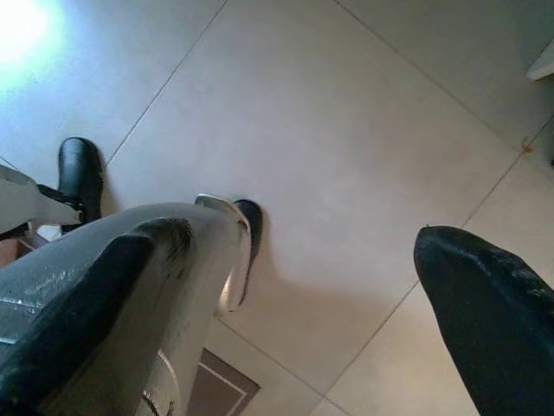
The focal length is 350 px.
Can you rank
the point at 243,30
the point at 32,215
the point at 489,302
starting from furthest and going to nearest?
the point at 243,30 → the point at 32,215 → the point at 489,302

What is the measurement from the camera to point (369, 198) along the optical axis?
63.2 centimetres

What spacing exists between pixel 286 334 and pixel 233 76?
477mm

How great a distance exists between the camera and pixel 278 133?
617 millimetres

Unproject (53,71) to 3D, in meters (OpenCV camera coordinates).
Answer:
(-0.390, -0.230, 0.610)

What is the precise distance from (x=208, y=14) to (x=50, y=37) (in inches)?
10.82

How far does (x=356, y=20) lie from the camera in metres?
0.596

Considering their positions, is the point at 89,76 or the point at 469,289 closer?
the point at 469,289

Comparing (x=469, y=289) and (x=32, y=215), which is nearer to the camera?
(x=469, y=289)

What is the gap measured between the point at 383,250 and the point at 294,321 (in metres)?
0.211

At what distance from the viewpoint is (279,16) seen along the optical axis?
594 millimetres

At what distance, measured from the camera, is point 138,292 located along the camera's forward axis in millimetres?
69

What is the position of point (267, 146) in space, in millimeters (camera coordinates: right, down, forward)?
(-18, -102, 620)

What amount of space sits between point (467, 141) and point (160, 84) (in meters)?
0.551

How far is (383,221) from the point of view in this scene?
63.7 centimetres

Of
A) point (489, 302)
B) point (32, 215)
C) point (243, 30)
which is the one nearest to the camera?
point (489, 302)

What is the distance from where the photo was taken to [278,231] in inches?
25.07

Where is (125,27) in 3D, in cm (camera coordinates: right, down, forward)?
(-26.0, -30.2, 59.9)

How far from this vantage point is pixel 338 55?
0.601 metres

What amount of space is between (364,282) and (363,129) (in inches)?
10.93

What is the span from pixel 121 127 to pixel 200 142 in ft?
0.466

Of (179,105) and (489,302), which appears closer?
(489,302)

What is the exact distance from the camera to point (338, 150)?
0.620m
